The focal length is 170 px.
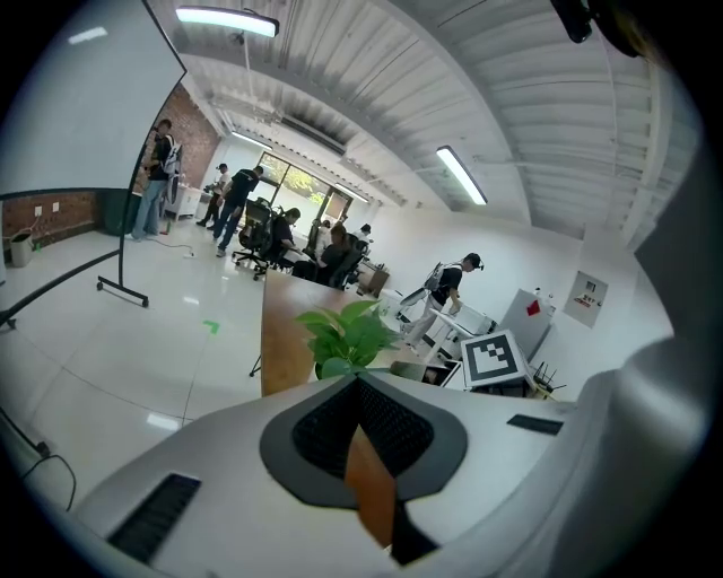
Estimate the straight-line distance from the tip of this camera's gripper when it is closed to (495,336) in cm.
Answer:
17.6

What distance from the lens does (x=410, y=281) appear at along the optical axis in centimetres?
422.0

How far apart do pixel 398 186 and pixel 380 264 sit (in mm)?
2364

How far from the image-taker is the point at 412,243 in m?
4.509

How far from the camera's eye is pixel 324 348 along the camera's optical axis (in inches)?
11.13

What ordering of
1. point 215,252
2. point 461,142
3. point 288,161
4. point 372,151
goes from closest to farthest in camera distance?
1. point 461,142
2. point 215,252
3. point 372,151
4. point 288,161

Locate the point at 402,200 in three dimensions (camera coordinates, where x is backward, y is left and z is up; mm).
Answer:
(-5085, -1416, 2821)

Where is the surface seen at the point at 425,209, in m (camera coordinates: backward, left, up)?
(-4.468, -1.903, 2.241)

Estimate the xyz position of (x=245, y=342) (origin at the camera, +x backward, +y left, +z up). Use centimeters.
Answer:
(-126.9, 96.9, -47.5)

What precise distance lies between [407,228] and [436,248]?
54.64 inches

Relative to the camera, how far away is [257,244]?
7.955ft

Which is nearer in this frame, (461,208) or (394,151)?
(394,151)

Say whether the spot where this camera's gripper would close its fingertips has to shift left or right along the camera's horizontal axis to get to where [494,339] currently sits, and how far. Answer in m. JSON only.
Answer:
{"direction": "right", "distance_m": 0.160}

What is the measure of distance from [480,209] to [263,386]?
173.58 inches

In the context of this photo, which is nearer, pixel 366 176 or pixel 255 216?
pixel 255 216

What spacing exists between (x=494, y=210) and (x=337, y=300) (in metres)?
3.792

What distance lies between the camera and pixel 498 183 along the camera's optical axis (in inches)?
81.03

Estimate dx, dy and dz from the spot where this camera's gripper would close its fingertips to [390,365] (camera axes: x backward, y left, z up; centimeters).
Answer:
(-43.9, -9.9, -21.4)

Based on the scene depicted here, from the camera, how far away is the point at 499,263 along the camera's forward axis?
8.492 feet

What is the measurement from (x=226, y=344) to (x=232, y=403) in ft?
1.729

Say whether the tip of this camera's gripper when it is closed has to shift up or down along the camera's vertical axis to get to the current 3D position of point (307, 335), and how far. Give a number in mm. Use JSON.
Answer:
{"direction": "down", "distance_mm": 94}

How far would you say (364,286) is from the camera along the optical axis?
4828mm

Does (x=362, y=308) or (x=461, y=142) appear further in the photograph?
(x=461, y=142)

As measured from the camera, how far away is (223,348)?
1.088m

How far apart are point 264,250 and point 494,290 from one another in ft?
12.629

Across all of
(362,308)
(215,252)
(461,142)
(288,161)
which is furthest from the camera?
(288,161)

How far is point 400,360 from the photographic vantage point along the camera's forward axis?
2.001ft
